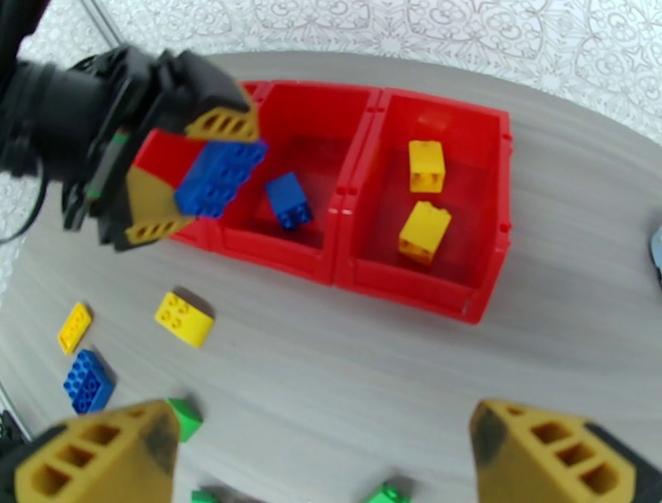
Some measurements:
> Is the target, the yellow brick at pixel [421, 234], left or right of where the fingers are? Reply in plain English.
The side of the gripper that the yellow brick at pixel [421, 234] is on is the right.
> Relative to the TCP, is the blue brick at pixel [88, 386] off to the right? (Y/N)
N.
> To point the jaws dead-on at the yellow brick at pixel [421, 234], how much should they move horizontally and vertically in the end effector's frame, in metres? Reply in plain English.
The alignment correction needed for the yellow brick at pixel [421, 234] in the gripper's own frame is 0.073 m to the right and 0.027 m down.
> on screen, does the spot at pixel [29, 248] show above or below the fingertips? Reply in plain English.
In the picture, the spot at pixel [29, 248] is above the fingertips.
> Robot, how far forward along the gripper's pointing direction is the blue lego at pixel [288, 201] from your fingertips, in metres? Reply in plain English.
The forward distance from the fingertips along the gripper's axis to the blue lego at pixel [288, 201] is 0.240 m.
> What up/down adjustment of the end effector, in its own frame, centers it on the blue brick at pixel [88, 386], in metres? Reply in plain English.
The gripper's vertical error to the blue brick at pixel [88, 386], expressed in its own frame, is 0.181 m down.
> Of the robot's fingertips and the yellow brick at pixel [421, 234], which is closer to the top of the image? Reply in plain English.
The yellow brick at pixel [421, 234] is nearer the top of the image than the robot's fingertips.
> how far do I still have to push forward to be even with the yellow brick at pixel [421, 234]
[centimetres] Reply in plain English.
In the pointing direction, the distance still to close between the jaws and the yellow brick at pixel [421, 234] is 19.2 cm.
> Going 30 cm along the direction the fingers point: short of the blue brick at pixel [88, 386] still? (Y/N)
N.
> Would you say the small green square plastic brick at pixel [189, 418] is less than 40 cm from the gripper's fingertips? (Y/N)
Y.
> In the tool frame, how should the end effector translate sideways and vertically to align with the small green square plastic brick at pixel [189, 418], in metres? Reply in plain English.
The sideways and vertical offset from the gripper's axis to the small green square plastic brick at pixel [189, 418] is 0.125 m to the left and 0.166 m down.
